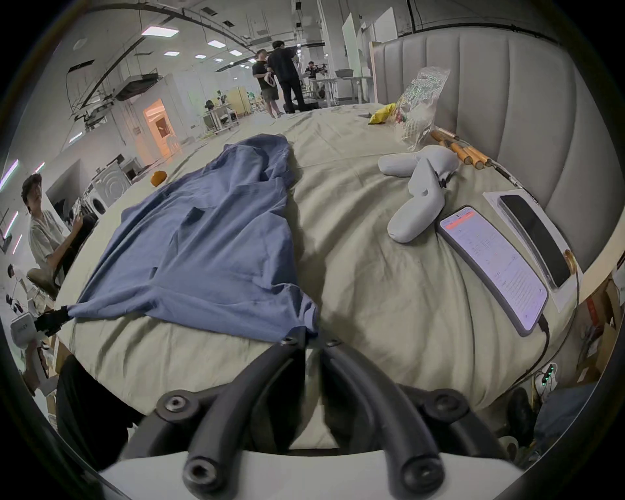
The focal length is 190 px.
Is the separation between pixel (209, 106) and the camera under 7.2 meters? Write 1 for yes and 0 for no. 1
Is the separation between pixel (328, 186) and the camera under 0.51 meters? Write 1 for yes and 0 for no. 1
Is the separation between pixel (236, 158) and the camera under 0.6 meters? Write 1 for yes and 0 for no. 1
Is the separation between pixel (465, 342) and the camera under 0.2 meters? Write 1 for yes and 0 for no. 1
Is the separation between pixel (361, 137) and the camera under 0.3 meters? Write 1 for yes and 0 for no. 0
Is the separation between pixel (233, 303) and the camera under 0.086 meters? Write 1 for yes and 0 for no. 0
